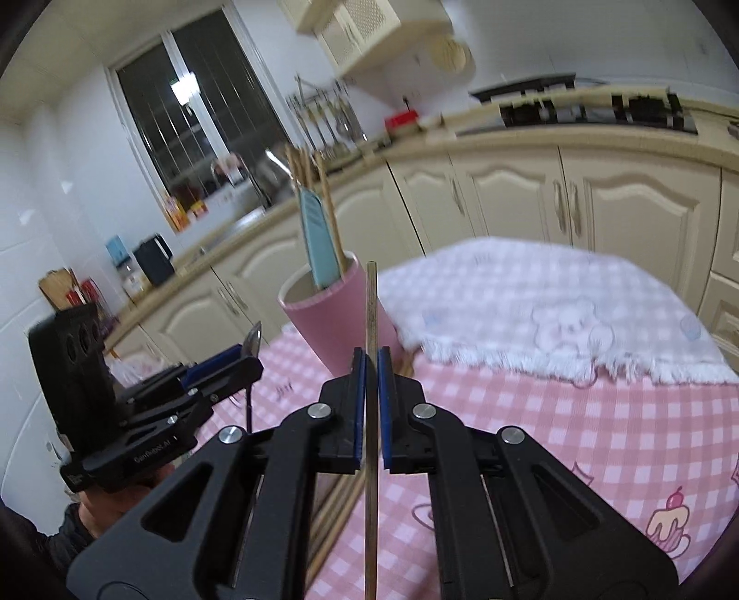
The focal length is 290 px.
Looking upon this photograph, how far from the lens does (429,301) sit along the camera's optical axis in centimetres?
33.2

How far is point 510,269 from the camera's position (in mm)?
312

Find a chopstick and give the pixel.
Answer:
(371,324)

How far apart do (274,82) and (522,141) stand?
148.4 cm

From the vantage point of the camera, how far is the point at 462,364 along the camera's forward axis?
0.788ft

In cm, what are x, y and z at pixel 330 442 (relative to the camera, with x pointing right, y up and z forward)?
(-1.2, -4.4, 7.1)

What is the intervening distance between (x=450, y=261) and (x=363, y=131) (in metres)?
1.581

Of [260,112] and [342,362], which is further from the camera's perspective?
[260,112]

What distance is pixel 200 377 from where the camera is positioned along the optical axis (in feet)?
0.578

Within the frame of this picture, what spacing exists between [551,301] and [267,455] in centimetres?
27.4

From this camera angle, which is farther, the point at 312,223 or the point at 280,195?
the point at 280,195

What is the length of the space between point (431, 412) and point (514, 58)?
1373mm

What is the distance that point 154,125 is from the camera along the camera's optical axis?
1.128m

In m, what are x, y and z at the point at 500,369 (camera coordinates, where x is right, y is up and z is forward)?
(0.108, -0.071, 0.216)

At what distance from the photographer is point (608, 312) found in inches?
7.65

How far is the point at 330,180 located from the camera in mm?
1110

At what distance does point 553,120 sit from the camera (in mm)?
532

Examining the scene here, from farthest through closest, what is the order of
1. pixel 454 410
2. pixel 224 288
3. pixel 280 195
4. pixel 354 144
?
pixel 354 144 > pixel 280 195 > pixel 224 288 > pixel 454 410
